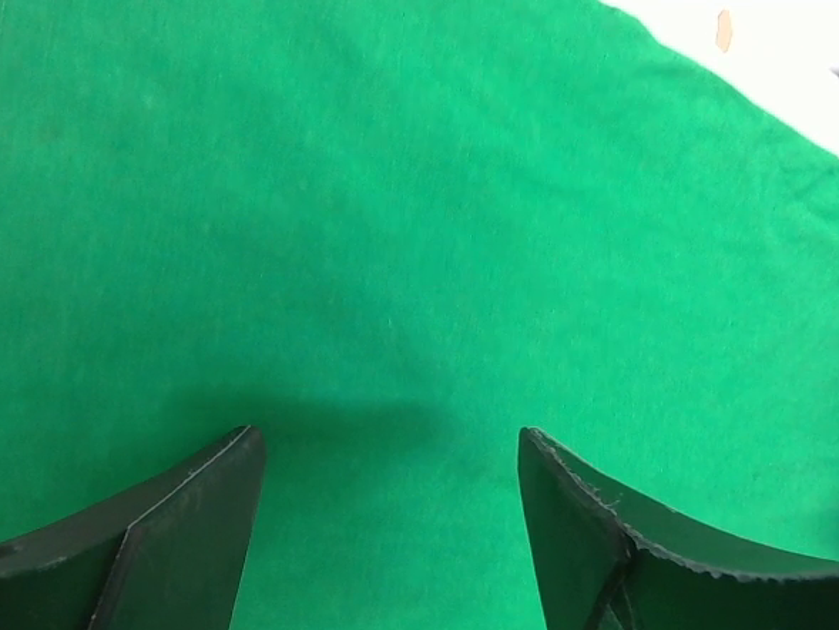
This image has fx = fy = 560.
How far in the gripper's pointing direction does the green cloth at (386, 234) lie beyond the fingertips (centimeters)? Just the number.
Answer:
5.5
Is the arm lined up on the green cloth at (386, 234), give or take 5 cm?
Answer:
yes
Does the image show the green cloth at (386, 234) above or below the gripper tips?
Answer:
above
